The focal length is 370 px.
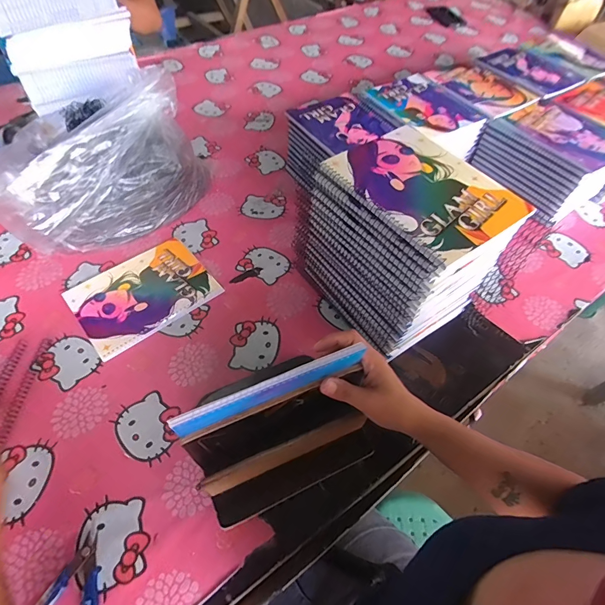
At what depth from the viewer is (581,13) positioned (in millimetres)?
1380

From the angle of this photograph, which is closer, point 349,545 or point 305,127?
point 349,545

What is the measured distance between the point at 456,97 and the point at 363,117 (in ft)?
0.718

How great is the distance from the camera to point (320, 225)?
495 mm

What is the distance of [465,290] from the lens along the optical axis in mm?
487

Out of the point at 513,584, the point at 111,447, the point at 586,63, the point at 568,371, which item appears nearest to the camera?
the point at 513,584

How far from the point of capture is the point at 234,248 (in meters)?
0.655

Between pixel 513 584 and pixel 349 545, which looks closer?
pixel 513 584

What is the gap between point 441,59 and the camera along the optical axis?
112.3 centimetres

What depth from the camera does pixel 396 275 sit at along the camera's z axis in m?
0.412

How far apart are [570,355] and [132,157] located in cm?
196.4

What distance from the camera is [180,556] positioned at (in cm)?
39.6

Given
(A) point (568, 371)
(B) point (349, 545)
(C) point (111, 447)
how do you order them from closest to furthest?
1. (C) point (111, 447)
2. (B) point (349, 545)
3. (A) point (568, 371)

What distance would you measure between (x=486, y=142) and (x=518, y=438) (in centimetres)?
113.3

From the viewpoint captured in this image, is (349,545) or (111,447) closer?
(111,447)

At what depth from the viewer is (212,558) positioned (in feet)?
1.299

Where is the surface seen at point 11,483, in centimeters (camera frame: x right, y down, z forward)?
(-33.3, 20.7, 42.6)

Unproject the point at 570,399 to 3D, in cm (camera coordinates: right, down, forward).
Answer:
(111.8, 40.6, 155.0)

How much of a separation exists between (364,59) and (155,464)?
3.971 feet

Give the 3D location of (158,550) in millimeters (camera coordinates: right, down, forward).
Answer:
(-154, 265, 398)

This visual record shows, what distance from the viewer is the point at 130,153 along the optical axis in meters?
0.581

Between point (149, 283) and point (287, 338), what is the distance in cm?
24.0

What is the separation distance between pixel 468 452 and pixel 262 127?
31.61 inches
